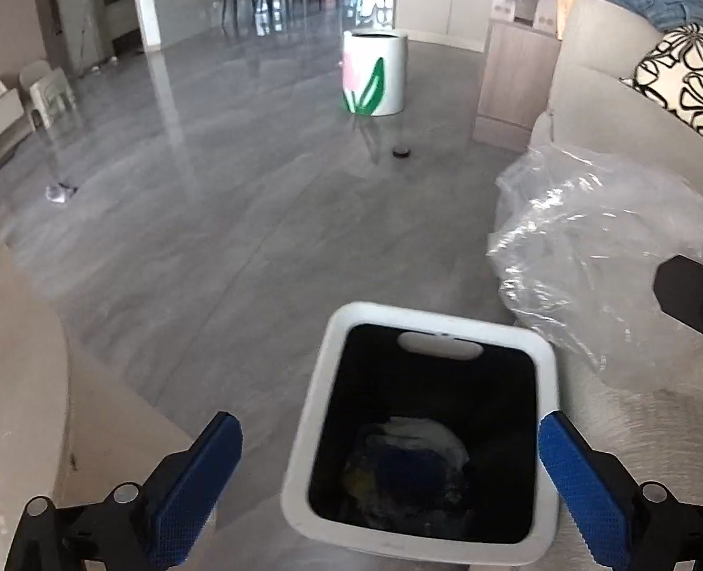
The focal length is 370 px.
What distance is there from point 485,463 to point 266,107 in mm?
1405

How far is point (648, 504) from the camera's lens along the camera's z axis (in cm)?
4.7

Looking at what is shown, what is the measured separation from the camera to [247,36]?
8.189 ft

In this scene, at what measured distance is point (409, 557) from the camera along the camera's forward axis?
193mm

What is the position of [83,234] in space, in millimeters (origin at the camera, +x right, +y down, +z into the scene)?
(-808, -170, 881)

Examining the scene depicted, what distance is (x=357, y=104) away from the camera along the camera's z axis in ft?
3.840

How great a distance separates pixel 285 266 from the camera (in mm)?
741

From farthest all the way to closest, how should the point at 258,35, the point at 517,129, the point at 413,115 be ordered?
the point at 258,35
the point at 413,115
the point at 517,129

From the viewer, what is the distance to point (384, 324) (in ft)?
1.053

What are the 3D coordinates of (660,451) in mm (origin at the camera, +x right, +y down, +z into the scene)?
(171, 90, 134)

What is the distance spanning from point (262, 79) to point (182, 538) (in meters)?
1.901

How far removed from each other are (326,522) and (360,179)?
843mm

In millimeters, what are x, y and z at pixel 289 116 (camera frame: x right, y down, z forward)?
(-238, -622, 1235)

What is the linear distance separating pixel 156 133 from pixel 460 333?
148.3 cm

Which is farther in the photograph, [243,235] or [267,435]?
[243,235]

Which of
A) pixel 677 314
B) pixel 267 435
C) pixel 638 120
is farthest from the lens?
pixel 267 435

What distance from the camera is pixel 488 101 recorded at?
3.144 ft

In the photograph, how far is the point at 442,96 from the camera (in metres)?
1.331

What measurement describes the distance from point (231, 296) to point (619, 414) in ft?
2.178

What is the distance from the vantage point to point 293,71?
1.637m

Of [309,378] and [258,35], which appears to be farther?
[258,35]

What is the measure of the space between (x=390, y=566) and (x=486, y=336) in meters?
0.359

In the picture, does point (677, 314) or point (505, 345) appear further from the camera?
point (505, 345)
